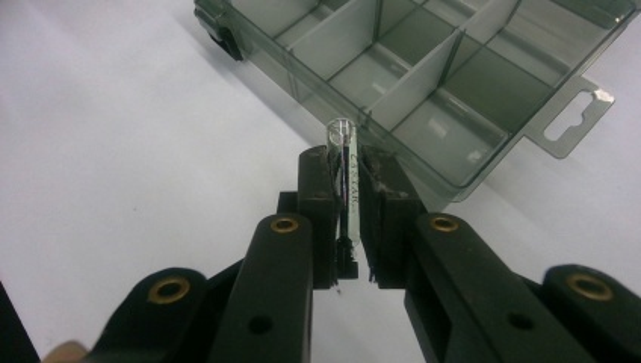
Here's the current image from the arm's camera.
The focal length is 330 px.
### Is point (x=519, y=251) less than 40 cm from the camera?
yes

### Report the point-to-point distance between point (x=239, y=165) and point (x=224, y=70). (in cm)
Roughly 6.7 cm.

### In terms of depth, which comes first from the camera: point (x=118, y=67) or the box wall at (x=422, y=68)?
Looks like the box wall at (x=422, y=68).

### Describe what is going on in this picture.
A black gripper is holding a small, clear, tube-like object with dark lettering on it between its jaws. Behind it, a see-through grey plastic case with dividers lies on a white surface. Part of what looks like a fingertip shows at the bottom left corner.

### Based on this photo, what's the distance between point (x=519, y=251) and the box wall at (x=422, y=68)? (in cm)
I'd say 9.4 cm.

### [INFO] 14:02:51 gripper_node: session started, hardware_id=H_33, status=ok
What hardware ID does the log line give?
H_33

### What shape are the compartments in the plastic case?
The compartments are rectangular.

